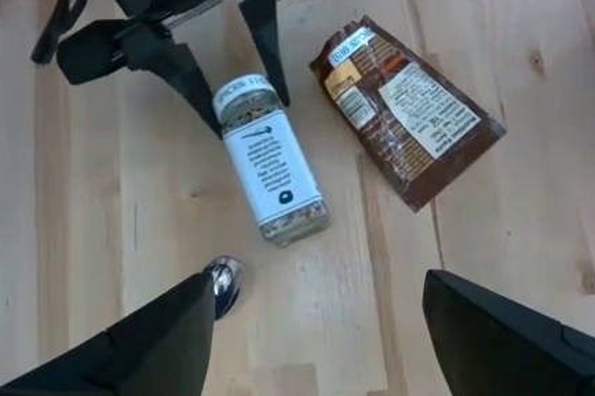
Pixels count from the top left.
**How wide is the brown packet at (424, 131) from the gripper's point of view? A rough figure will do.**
The brown packet at (424, 131): about 7 cm.

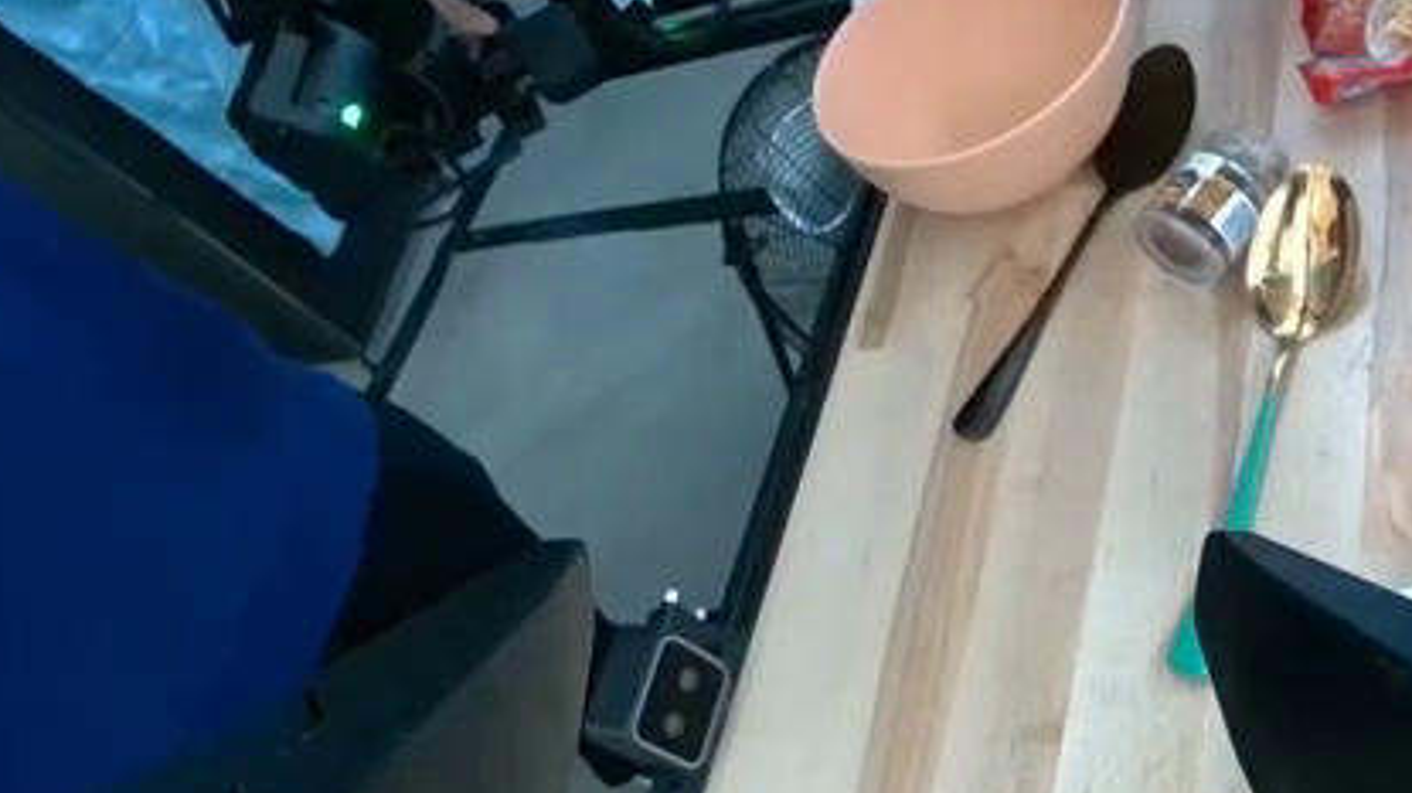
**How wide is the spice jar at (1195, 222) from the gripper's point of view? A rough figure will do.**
The spice jar at (1195, 222): about 4 cm.

